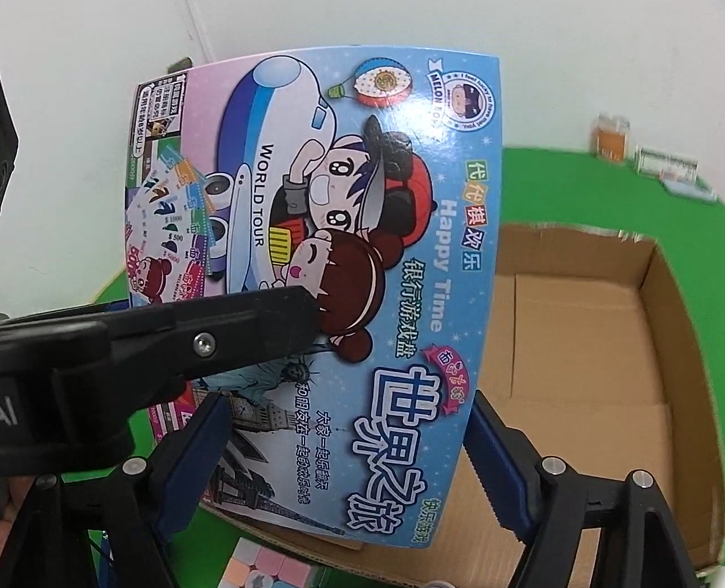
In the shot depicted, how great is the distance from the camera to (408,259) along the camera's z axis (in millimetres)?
99

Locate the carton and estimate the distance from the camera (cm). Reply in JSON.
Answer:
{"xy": [596, 349], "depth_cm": 36.1}

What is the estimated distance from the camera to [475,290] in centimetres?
9.6

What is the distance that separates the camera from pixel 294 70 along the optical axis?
94mm

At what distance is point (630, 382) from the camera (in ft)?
1.03

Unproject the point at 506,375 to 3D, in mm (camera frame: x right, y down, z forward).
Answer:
(170, 95, 375)

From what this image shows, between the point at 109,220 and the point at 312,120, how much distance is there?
0.81 metres

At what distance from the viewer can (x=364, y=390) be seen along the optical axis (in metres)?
0.11

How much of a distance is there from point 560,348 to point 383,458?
358 millimetres

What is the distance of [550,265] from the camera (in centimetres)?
41.6

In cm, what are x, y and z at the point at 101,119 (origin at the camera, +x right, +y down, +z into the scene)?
(-59.6, -40.7, 55.3)

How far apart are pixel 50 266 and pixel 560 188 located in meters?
1.14

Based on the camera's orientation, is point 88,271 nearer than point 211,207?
No

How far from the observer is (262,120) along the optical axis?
0.327ft

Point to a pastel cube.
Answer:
(268, 584)

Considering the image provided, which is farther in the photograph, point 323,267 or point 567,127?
point 567,127

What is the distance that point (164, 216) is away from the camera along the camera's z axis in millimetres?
114

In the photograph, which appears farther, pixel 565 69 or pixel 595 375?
pixel 565 69

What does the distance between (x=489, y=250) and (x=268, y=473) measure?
11.8 centimetres

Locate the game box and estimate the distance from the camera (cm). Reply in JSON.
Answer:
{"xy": [343, 271], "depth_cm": 10.3}
